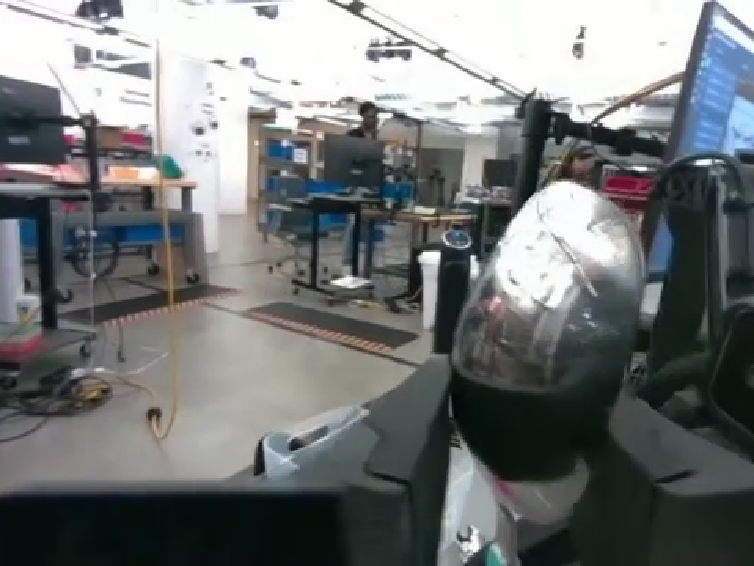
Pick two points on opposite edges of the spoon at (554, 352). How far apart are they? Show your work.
True size ≈ 2.9 cm
Endpoints: (459, 318), (622, 377)
Size in pixels = √((622 − 459)² + (377 − 318)²) = 173 px
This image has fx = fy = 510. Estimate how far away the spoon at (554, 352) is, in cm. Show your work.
Depth = focal length × true size ÷ size in pixels = 510 × 2.9 ÷ 173 = 8.5 cm
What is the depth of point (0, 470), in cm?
194.9
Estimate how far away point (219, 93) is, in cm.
555.9
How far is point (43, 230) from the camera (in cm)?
292.2
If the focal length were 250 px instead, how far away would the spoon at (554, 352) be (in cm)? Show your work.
Depth = focal length × true size ÷ size in pixels = 250 × 2.9 ÷ 173 = 4.2 cm
